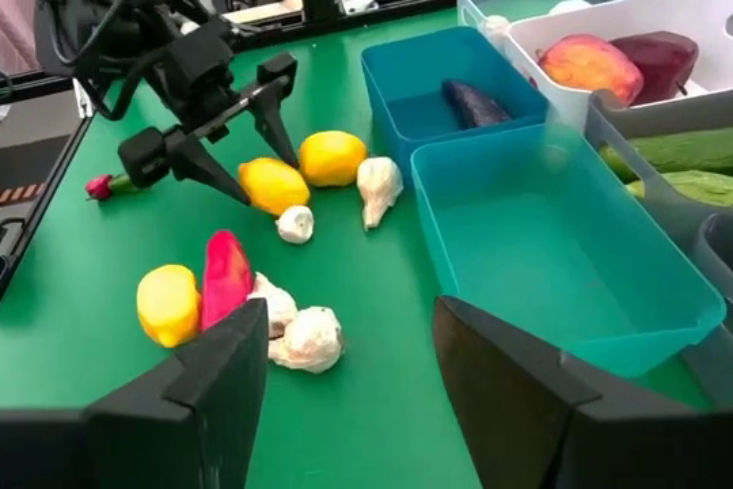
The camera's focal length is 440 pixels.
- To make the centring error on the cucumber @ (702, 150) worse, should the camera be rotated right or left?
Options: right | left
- left
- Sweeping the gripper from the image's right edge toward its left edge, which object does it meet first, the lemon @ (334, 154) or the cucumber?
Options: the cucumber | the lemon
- the cucumber
